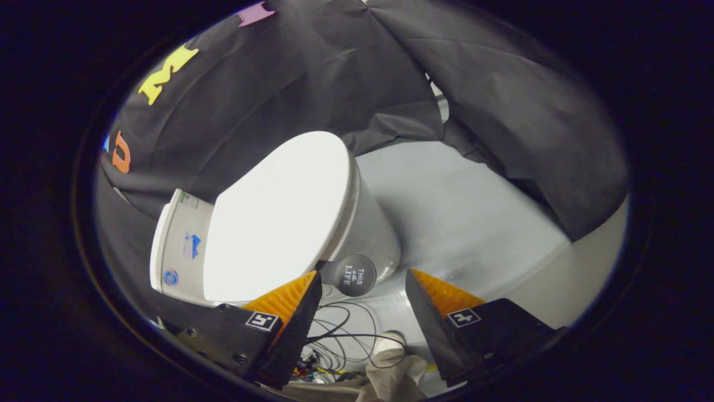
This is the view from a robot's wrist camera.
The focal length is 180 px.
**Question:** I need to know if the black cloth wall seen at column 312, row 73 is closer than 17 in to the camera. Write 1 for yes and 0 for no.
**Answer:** 0

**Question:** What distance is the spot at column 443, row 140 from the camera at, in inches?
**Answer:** 26.3 in

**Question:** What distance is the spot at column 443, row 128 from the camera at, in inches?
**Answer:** 26.0 in

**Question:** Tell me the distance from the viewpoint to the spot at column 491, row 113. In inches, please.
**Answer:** 12.6 in

